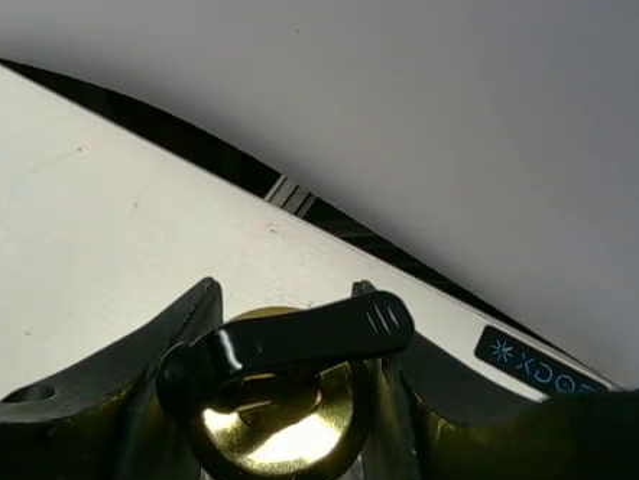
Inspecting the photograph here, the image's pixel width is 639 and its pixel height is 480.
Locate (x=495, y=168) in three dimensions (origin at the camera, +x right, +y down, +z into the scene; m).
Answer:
(0.121, -0.049, 0.389)

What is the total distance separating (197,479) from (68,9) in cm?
54.8

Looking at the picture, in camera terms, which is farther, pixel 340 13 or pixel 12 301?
pixel 12 301

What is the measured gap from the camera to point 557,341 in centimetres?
50.0

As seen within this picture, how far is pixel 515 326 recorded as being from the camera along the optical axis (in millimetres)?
522

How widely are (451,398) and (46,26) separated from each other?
63.9cm

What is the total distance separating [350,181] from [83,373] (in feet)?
1.423

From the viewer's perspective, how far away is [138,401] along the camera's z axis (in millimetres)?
76

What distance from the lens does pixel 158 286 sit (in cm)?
49.8

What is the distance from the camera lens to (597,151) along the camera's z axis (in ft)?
1.080

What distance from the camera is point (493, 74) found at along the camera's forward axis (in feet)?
1.086

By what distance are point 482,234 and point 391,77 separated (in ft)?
0.495

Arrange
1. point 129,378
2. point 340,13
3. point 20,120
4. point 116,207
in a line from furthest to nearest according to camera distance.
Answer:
point 20,120, point 116,207, point 340,13, point 129,378

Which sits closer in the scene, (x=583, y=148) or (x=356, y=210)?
(x=583, y=148)

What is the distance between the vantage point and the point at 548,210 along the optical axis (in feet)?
1.276

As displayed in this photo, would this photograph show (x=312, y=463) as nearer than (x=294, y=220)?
Yes

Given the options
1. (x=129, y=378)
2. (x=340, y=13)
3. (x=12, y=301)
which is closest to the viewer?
(x=129, y=378)

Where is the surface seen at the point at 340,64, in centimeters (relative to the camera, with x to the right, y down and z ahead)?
(1.5, -12.5, 39.9)

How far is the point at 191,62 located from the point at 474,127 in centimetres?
26.9

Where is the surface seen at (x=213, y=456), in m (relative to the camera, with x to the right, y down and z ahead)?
(-0.020, 0.040, 0.106)

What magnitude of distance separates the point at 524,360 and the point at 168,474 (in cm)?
44.7

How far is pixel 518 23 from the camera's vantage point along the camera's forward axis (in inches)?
11.72

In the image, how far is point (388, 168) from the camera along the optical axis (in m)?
0.462
